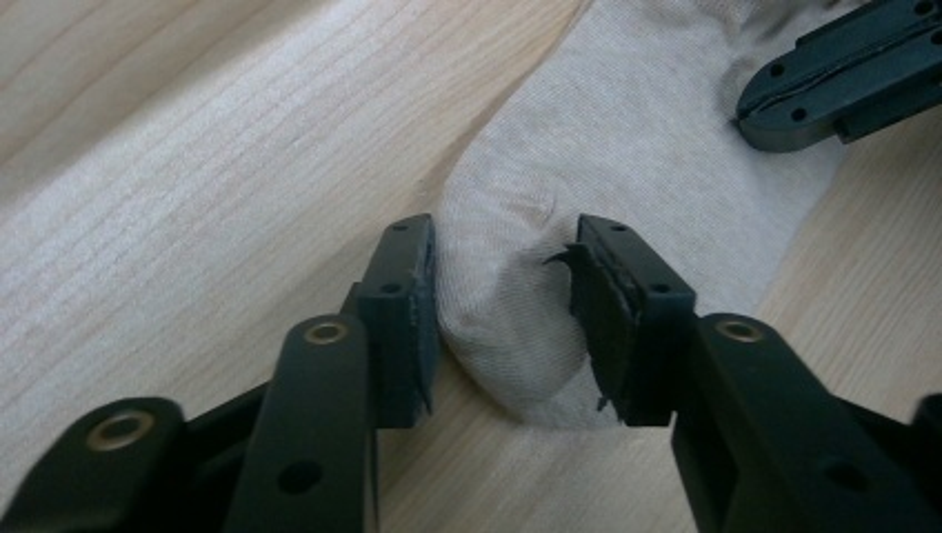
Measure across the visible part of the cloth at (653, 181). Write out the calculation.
Physical size ≈ 8.5 cm
Edge pixels: (532, 75), (770, 283)
Apparent size = √((770 - 532)² + (283 - 75)²) = 316 px
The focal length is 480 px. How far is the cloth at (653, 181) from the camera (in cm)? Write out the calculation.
Depth = focal length × physical size / apparent size = 480 × 8.5 / 316 = 12.9 cm
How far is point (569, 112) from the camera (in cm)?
11.6
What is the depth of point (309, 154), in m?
0.11
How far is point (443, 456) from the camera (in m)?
0.10
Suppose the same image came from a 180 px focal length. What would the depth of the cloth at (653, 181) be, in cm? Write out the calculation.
Depth = focal length × physical size / apparent size = 180 × 8.5 / 316 = 4.8 cm
